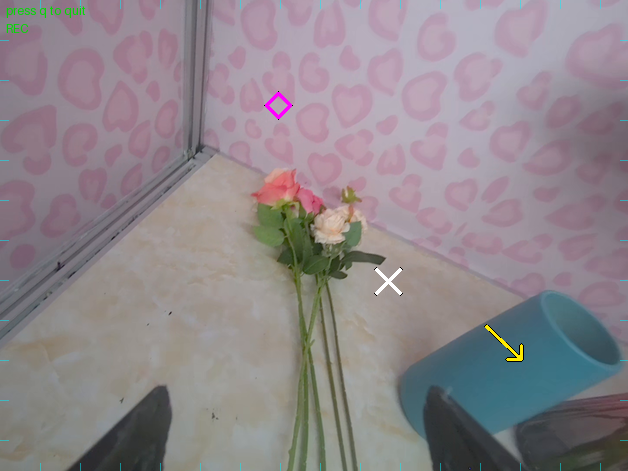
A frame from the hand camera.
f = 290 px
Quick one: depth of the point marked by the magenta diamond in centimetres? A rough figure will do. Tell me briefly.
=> 57 centimetres from the camera.
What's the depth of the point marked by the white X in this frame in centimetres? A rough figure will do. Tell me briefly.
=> Approximately 54 centimetres.
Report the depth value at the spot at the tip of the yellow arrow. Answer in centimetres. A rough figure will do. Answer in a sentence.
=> The camera is 27 centimetres from the spot at the tip of the yellow arrow.
